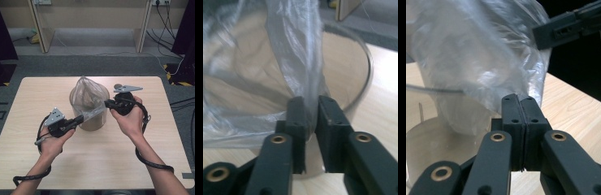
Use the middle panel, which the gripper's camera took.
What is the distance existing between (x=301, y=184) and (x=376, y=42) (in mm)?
1469

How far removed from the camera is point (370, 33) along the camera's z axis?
1.536 metres

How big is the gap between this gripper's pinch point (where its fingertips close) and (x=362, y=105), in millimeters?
234

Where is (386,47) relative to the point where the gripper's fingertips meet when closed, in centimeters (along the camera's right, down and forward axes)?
(66.5, -40.0, 129.0)

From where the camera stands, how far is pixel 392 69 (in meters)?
0.372

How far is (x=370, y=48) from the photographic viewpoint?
16.58 inches

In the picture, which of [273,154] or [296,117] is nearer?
[273,154]

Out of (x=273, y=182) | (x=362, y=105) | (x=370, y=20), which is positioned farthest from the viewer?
(x=370, y=20)

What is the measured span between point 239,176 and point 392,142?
10.74 inches

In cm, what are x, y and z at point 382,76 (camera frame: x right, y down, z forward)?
(16.5, -4.4, 36.3)

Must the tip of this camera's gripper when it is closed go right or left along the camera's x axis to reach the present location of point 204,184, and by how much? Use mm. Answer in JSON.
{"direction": "left", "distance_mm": 33}

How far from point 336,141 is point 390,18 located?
6.294ft

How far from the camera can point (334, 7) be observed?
6.177 ft

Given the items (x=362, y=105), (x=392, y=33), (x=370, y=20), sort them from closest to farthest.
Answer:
1. (x=362, y=105)
2. (x=392, y=33)
3. (x=370, y=20)

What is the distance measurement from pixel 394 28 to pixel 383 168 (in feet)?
5.884

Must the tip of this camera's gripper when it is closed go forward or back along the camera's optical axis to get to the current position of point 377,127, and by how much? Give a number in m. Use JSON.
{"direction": "forward", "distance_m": 0.179}

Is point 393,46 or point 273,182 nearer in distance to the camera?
point 273,182

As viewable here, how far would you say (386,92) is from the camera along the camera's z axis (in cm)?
33.4

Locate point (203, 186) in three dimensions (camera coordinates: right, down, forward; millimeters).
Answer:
(-29, 26, 50)

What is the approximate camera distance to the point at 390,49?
54.44 inches

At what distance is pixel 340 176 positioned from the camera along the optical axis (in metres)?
0.250

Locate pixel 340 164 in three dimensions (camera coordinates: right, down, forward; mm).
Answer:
(18, 30, 81)

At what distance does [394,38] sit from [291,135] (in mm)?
1665

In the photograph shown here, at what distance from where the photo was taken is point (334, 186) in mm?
241

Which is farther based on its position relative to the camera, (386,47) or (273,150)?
(386,47)

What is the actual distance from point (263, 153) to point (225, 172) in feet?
0.045

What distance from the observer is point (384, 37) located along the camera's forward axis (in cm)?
148.9
